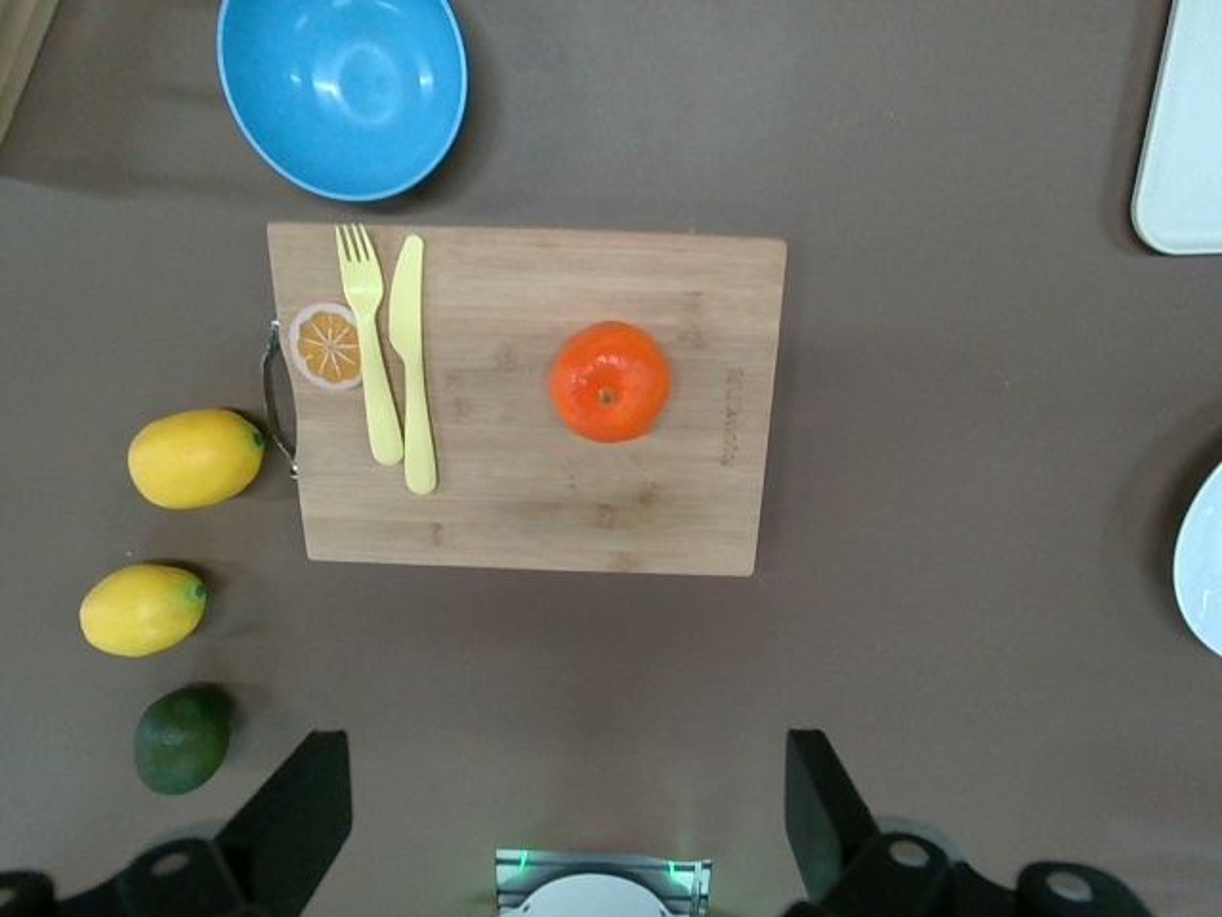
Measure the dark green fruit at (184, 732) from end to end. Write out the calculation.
Actual span: about 8.0 cm
Opposite edges: (184, 686), (184, 793)
Apparent span = 793 - 686 = 107 px
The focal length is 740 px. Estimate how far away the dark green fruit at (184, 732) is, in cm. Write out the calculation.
Distance = focal length * actual span / apparent span = 740 * 8.0 / 107 = 55.3 cm
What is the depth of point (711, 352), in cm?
48.7
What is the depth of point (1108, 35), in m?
0.437
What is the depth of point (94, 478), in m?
0.538
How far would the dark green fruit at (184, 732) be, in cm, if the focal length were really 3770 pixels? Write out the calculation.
Distance = focal length * actual span / apparent span = 3770 * 8.0 / 107 = 281.9 cm
